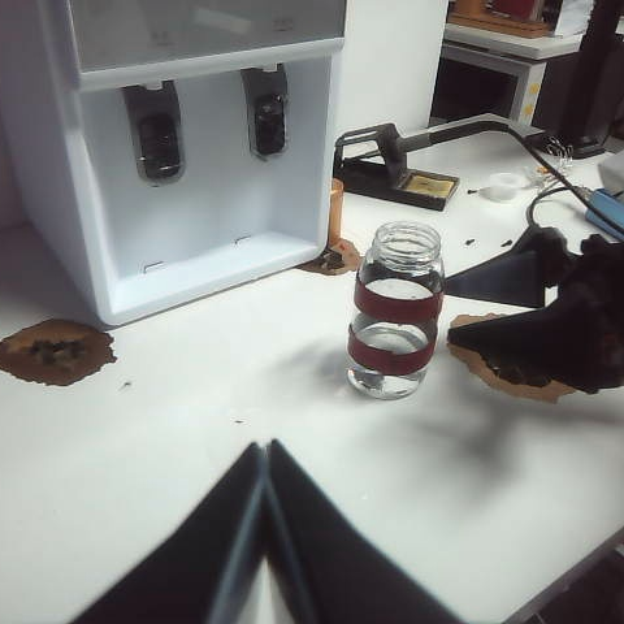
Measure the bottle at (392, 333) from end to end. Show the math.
True size ≈ 13.6 cm
Edge pixels: (383, 398), (409, 222)
Size in the image = √((409 − 383)² + (398 − 222)²) = 178 px
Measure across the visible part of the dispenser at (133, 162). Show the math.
True size ≈ 33.5 cm
Edge pixels: (13, 162), (330, 162)
Size in the image = 330 − 13 = 317 px
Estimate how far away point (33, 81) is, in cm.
46.4
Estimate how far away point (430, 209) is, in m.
0.731
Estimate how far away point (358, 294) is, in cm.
42.7
